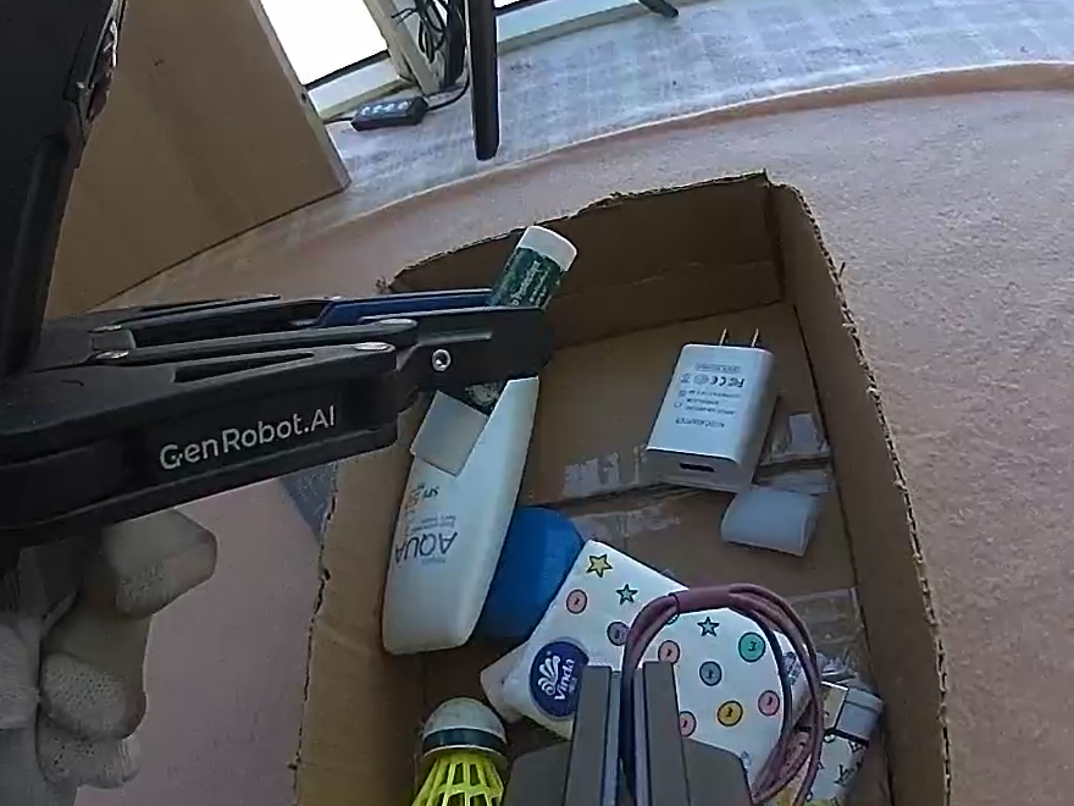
Which side of centre would the white USB wall charger appear on in a copy of this photo wrongly mirrored left-to-right once, left or right?

left

In pixel coordinates with the origin at the top-left and y increasing downward, which has the smaller y value: the yellow shuttlecock or the small white block near <769, 519>?

the small white block

In a horizontally flipped copy of this photo, which side would the yellow shuttlecock be on compared with the white USB wall charger, left or right?

right

If the image were mirrored left-to-right, which side would the yellow shuttlecock be on relative to the small white block near <769, 519>, right or left?

right

Suppose the small white block near <769, 519> gets packed so it sits right over the white lotion bottle marked AQUA. In the photo, does the small white block near <769, 519> move left or right?

left

